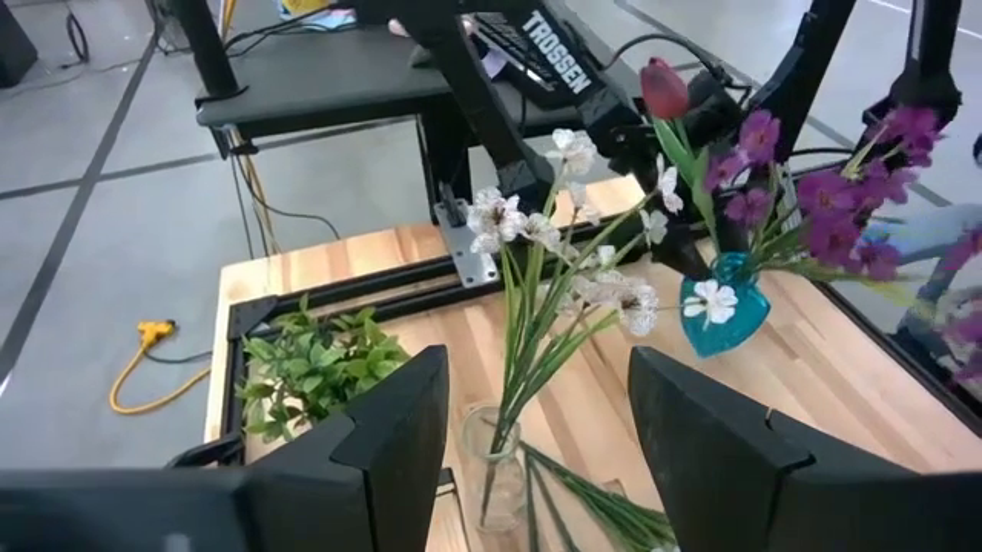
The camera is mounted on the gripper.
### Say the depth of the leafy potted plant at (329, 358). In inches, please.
16.6 inches

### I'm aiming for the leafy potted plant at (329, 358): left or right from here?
left

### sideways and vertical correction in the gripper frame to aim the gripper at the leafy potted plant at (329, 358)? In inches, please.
left: 6.0 inches, down: 5.9 inches

